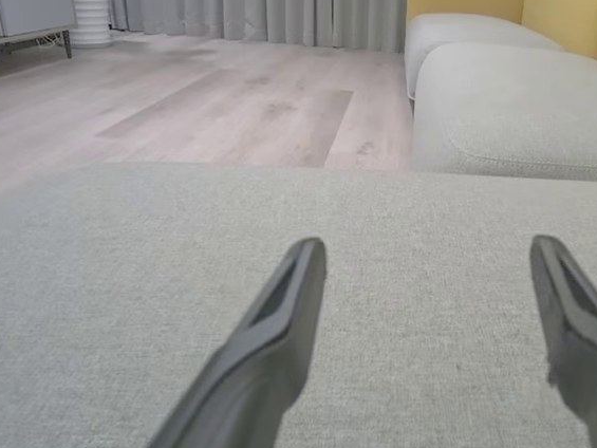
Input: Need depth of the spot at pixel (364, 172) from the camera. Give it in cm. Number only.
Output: 48.4
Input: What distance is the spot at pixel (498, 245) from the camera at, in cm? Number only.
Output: 32.1
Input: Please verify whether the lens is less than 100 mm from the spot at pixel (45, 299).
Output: no
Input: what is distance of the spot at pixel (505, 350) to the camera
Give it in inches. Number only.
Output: 9.3
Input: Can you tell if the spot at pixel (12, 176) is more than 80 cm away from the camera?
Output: yes
